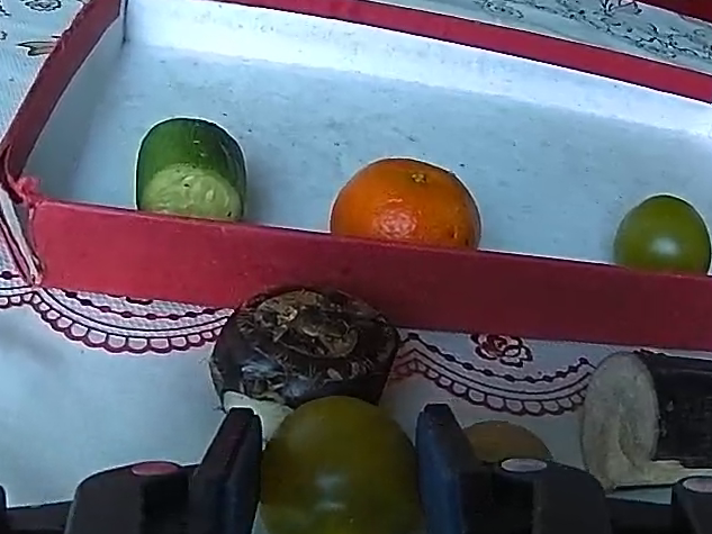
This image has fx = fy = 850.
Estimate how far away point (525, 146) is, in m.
0.360
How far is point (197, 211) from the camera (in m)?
0.235
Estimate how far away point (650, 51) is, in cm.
57.8
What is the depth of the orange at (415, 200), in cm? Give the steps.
True span ≈ 4.0 cm
Edge pixels: (338, 193), (476, 207)
Span in pixels = sqrt((476 - 338)^2 + (207 - 193)^2) = 139 px
Distance = focal length * true span / span in pixels = 850 * 4.0 / 139 = 24.5 cm
